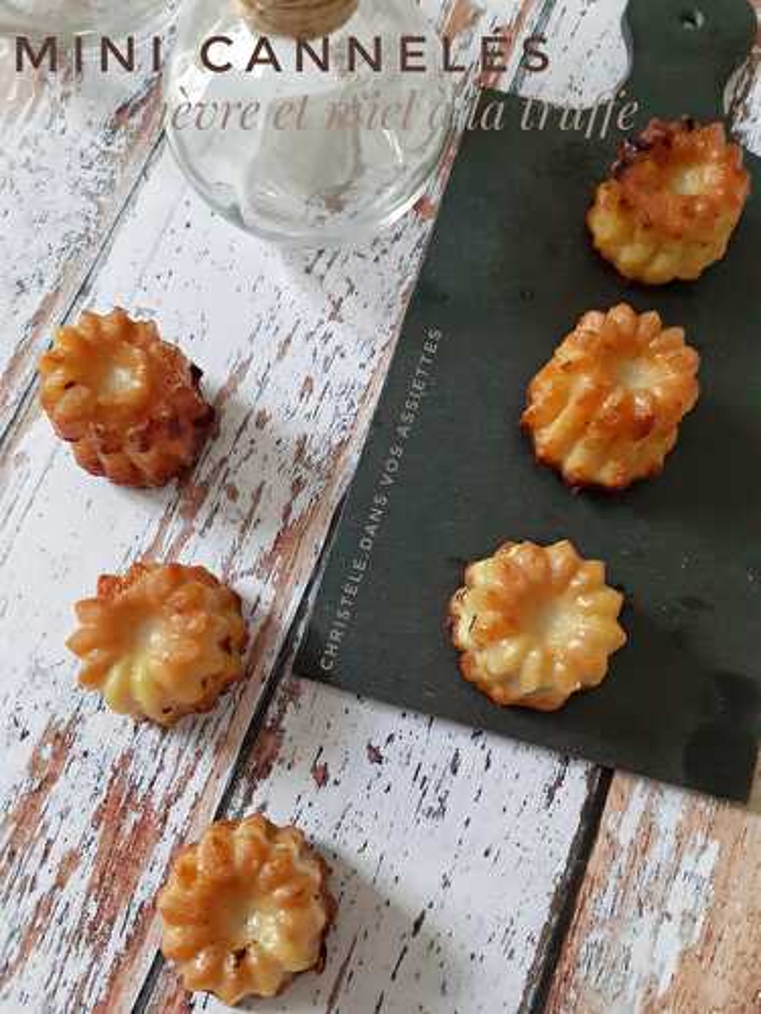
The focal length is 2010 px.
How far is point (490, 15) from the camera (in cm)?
47.3
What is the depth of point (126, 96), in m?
0.47
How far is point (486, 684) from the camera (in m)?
0.41
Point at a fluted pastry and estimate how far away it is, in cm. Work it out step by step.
Pixel: (246, 909)
Opposite edges: (199, 990), (291, 828)
Size in the image = √((291 − 199)² + (990 − 828)²) = 186 px
True size ≈ 3.6 cm
Depth = focal length × true size ÷ size in the image = 2010 × 3.6 ÷ 186 = 38.9 cm
